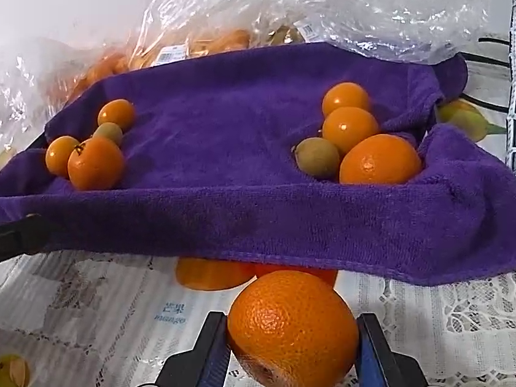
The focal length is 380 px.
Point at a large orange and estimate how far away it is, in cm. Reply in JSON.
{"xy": [292, 333], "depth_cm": 10.1}
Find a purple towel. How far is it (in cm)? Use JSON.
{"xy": [190, 167], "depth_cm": 24.7}
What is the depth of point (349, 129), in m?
0.20
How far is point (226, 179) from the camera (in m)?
0.23
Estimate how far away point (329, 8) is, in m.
0.31
